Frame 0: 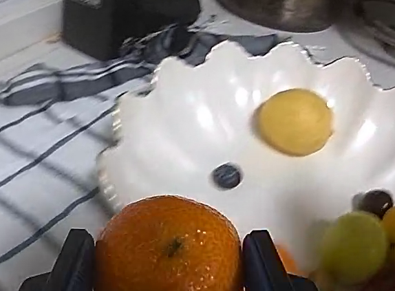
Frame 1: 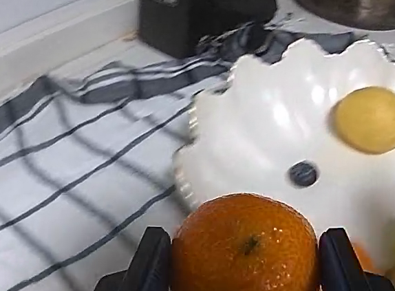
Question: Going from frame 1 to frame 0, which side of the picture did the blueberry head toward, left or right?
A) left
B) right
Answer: A

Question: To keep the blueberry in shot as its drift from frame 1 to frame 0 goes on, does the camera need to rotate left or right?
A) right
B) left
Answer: B

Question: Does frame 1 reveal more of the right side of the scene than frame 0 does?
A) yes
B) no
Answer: B

